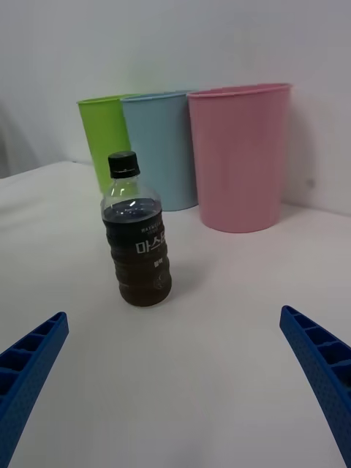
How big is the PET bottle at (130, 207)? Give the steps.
True span ~ 18.3 cm
Endpoints: (117, 153), (154, 304)
Apparent span = sqrt((154 - 117)**2 + (304 - 153)**2) = 155 px
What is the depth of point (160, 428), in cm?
23.0
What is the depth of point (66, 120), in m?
0.996
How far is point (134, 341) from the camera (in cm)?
31.2
